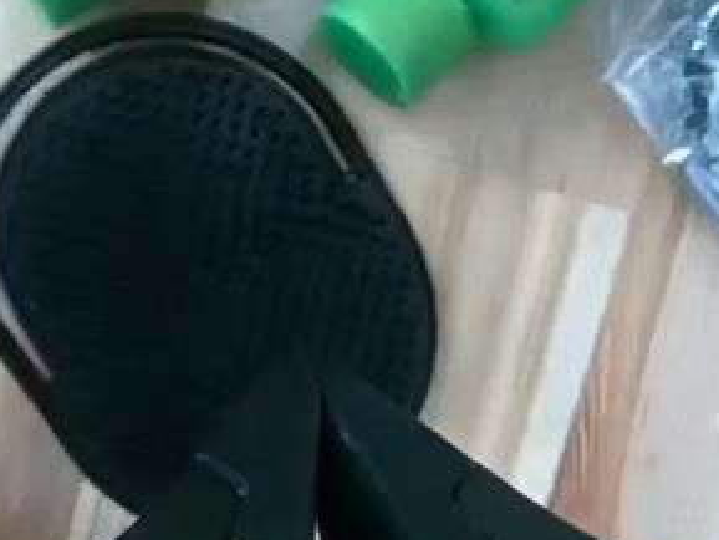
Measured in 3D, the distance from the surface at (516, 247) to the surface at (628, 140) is 31mm.
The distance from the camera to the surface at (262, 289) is 151mm.
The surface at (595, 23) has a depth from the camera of 164mm.
